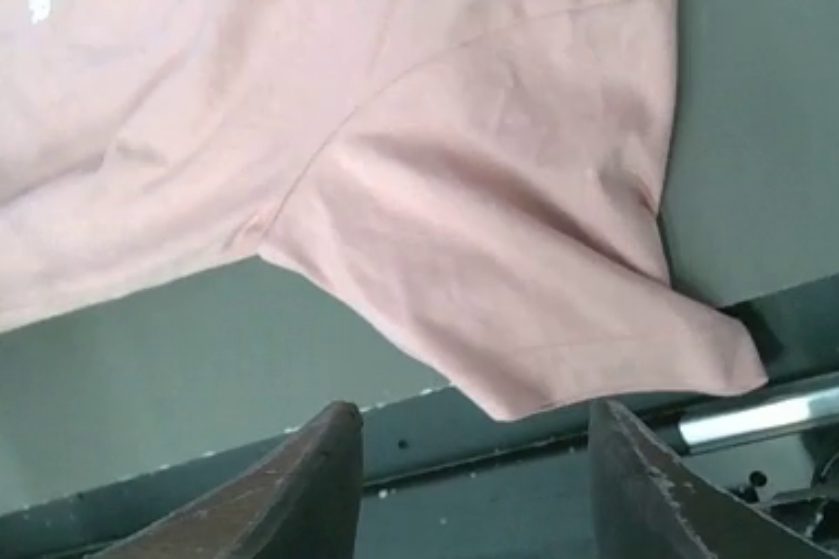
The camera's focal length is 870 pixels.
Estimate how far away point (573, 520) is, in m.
0.38
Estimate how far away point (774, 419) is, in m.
0.33
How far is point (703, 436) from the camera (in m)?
0.34
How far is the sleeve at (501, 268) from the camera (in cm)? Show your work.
Real span ≈ 14.9 cm
Edge pixels: (450, 52), (535, 410)
Span in the image = √((535 - 450)² + (410 - 52)²) = 368 px
Depth = focal length × real span / span in the image = 870 × 14.9 / 368 = 35.2 cm
